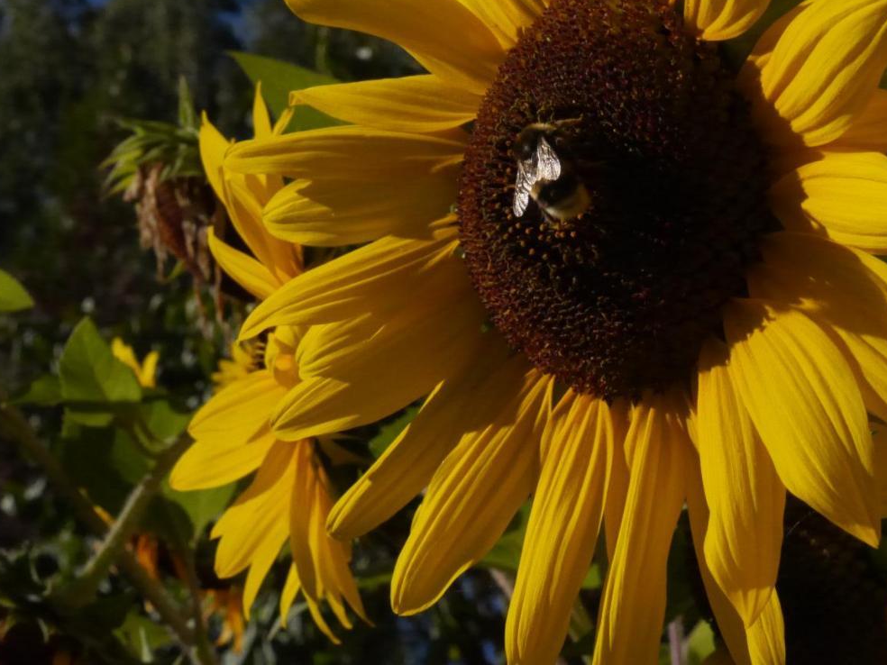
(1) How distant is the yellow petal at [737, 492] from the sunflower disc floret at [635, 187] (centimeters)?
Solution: Around 4.7 centimeters
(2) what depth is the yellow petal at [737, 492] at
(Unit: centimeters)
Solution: Around 24.5 centimeters
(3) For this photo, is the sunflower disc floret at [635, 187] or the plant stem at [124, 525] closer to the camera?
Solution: The sunflower disc floret
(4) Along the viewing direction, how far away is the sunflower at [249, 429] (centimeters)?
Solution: Around 34.1 centimeters
